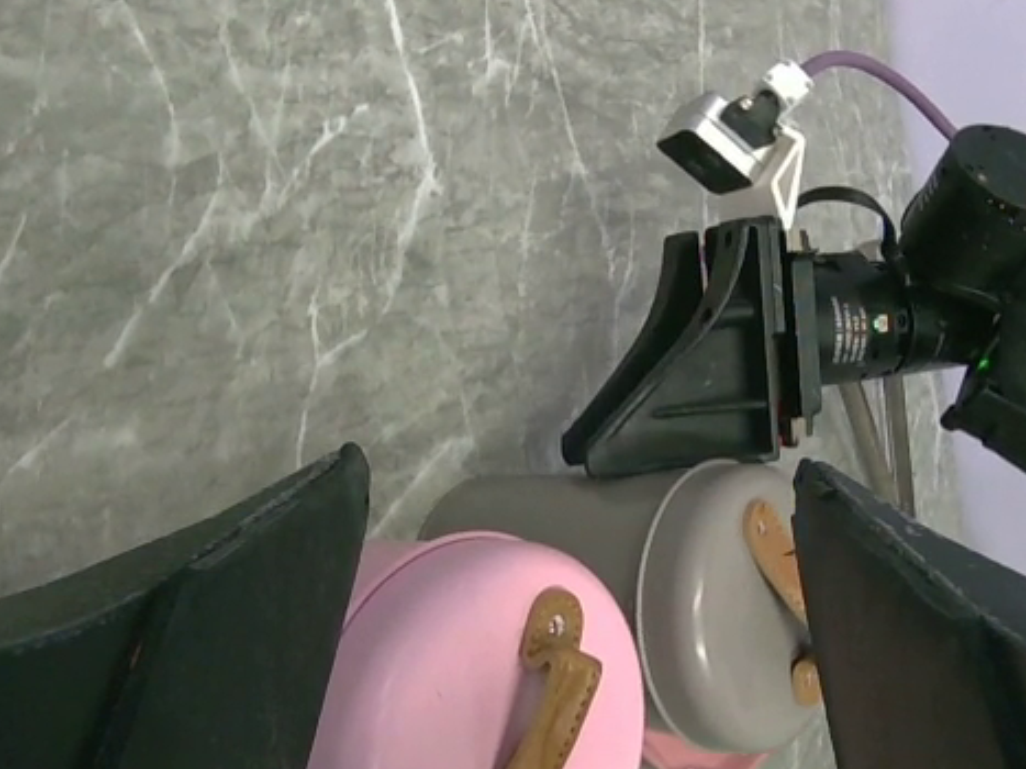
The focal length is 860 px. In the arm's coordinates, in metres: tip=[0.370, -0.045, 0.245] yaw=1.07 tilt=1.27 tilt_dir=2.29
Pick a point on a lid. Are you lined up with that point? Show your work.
Lid: pixel (431, 706)
Going straight down, the gripper lands at: (114, 519)
Error right in the image ≈ 0.023 m
Error up in the image ≈ -0.048 m
Image right, in the arm's axes = (cos(yaw), sin(yaw)) = (cos(1.07), sin(1.07)) = (0.480, 0.877)
Image up, in the arm's axes = (-sin(yaw), cos(yaw)) = (-0.877, 0.480)
Move = error right · image right + error up · image up = 0.023 · (0.480, 0.877) + (-0.048) · (-0.877, 0.480) = (0.053, -0.003) m
New position = tip + move = (0.370, -0.045) + (0.053, -0.003) = (0.423, -0.048) m
Distance to move = √(0.053² + (-0.003)²) = 0.053 m
Lined up (within 0.02 m)? 0.053 ≥ 0.02, so no
